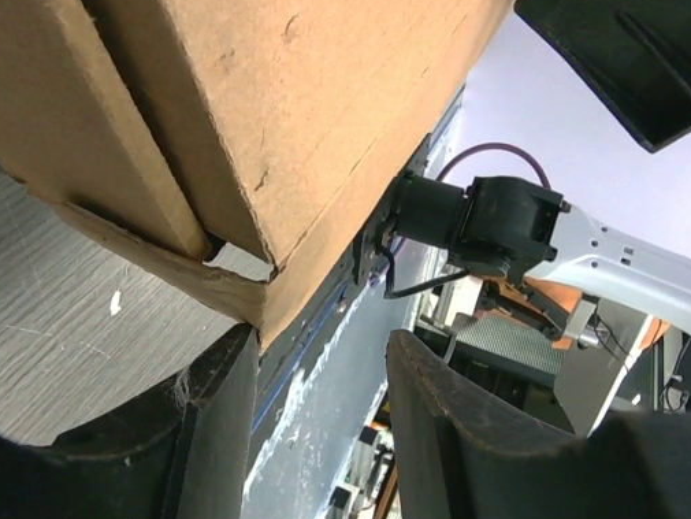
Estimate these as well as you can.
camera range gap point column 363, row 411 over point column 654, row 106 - 60.8 centimeters.
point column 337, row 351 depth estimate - 52.3 centimeters.
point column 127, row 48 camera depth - 7.2 centimeters.
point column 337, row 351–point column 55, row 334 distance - 37.5 centimeters.
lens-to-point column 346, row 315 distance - 51.3 centimeters.
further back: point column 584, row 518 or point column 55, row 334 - Point column 55, row 334.
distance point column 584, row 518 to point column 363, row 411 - 80.2 centimeters.
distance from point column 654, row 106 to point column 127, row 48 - 20.4 centimeters.
